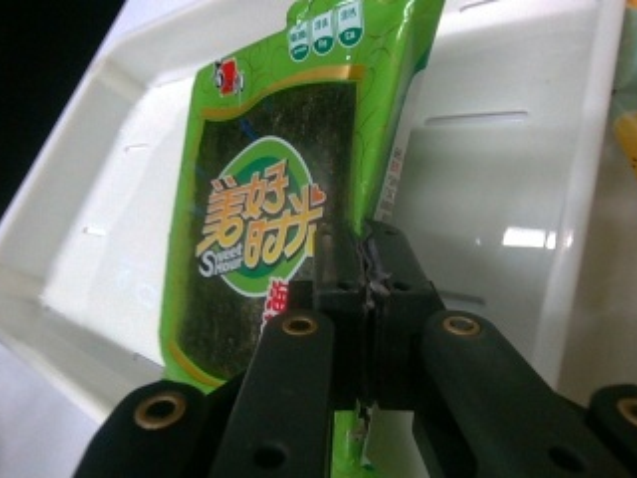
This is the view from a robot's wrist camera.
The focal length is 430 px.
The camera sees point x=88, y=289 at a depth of 25 centimeters.
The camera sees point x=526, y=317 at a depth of 11 centimeters.
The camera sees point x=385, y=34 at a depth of 11 centimeters.
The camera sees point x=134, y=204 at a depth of 26 centimeters.
